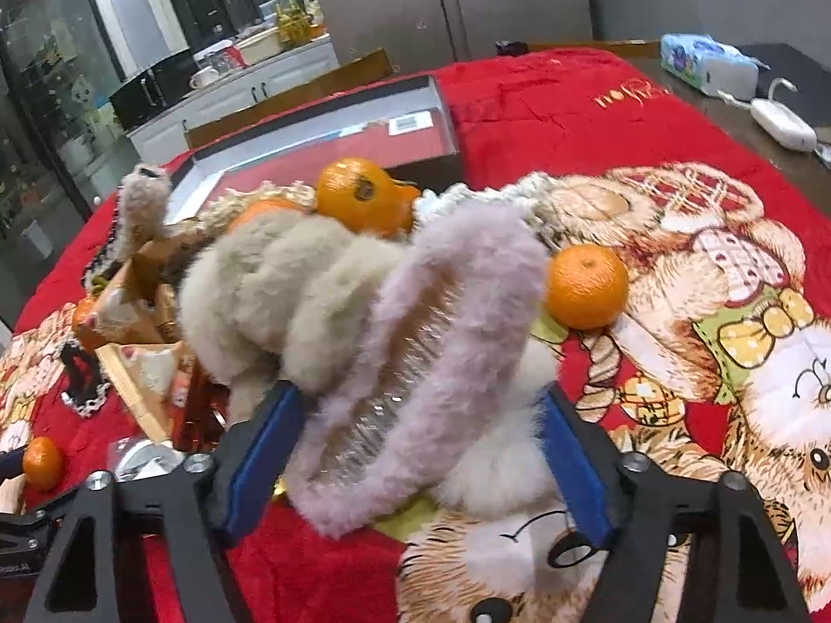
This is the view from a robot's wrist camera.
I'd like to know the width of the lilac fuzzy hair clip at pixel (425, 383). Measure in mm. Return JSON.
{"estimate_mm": 43}
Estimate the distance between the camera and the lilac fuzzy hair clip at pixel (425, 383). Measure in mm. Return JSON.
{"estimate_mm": 97}
